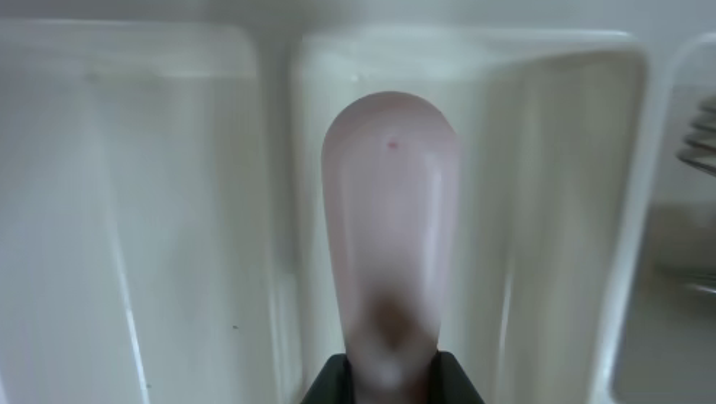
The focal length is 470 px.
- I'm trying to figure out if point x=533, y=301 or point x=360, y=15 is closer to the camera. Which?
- point x=360, y=15
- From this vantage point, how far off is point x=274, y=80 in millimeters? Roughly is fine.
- Looks like 146 mm.
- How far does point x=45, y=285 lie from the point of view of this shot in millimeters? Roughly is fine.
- It's about 175 mm away.
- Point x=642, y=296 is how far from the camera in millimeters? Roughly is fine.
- Approximately 157 mm.
